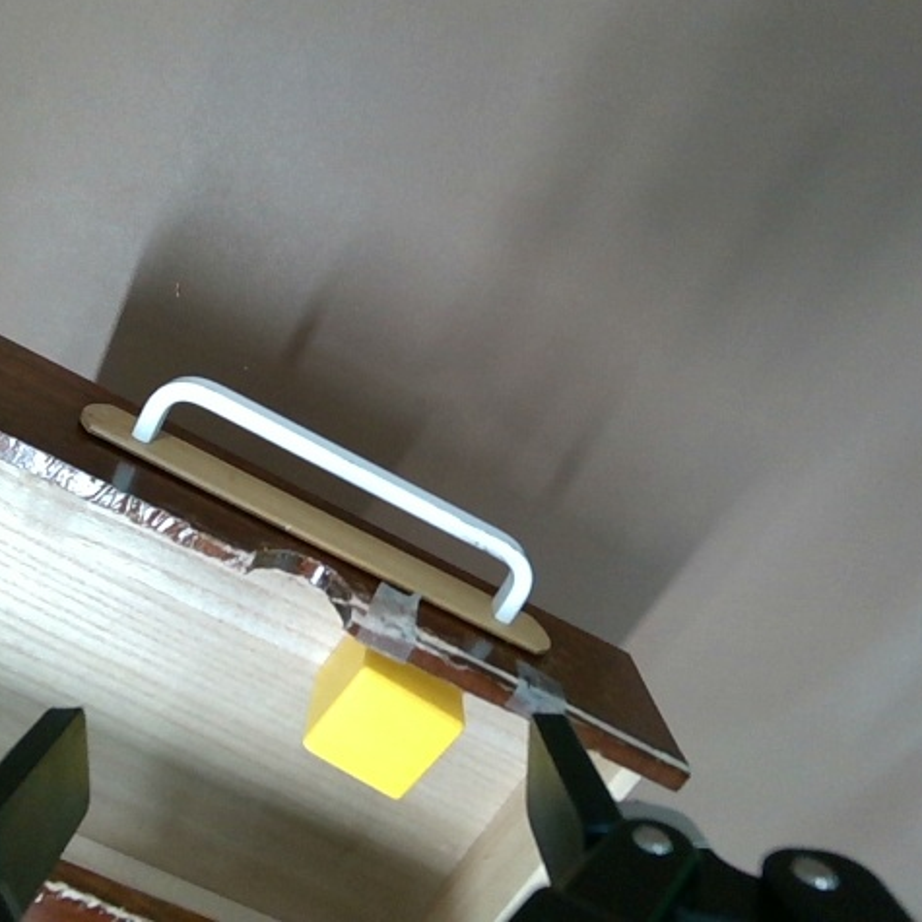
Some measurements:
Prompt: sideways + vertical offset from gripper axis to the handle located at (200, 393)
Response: left 4.8 centimeters and up 7.0 centimeters

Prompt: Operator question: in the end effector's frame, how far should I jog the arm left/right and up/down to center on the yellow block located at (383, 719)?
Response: right 2.0 centimeters and down 6.0 centimeters

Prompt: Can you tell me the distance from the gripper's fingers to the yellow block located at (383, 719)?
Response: roughly 14.6 centimeters

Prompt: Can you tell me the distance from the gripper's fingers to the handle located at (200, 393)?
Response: roughly 15.0 centimeters

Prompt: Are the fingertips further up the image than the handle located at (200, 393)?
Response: no

